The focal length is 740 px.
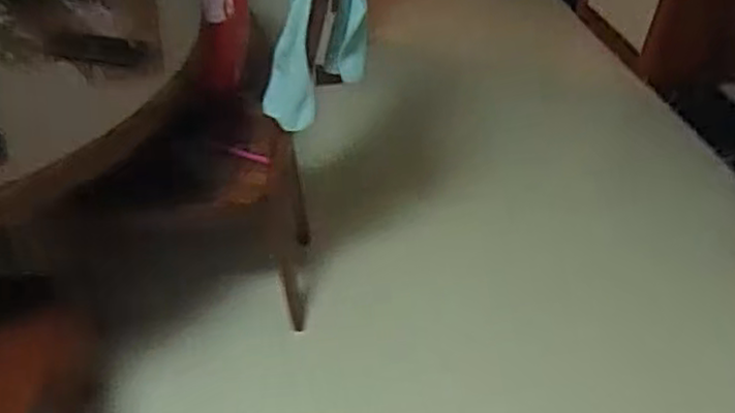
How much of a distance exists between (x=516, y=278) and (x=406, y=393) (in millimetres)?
543

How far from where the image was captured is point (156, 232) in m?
1.764

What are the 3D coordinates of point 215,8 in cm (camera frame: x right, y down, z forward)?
(-40.0, -52.0, 190.7)

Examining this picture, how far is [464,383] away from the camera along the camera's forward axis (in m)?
2.227

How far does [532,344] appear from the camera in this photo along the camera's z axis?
94.12 inches

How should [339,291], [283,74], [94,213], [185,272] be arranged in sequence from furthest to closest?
1. [339,291]
2. [185,272]
3. [94,213]
4. [283,74]

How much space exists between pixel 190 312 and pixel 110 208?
0.346 meters

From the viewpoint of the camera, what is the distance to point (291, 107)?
1.417 m

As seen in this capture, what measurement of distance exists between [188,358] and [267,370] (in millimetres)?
204

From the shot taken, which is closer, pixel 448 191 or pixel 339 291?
pixel 339 291

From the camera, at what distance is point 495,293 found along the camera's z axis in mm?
2325

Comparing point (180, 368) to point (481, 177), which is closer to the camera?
point (180, 368)

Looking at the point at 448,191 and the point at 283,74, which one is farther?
the point at 448,191

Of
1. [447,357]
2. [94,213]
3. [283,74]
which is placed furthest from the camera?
[447,357]

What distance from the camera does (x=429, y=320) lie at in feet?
7.190

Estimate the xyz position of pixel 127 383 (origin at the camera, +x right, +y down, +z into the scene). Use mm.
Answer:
(-579, 428, 1774)

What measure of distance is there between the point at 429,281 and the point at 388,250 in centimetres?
16.6

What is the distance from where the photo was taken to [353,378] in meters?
1.973

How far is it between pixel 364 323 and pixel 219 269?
0.446m

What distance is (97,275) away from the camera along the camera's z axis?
1.696 m

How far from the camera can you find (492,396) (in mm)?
2284

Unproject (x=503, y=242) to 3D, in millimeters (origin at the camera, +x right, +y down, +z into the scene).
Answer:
(432, 113, 2373)

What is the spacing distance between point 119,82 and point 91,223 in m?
0.350
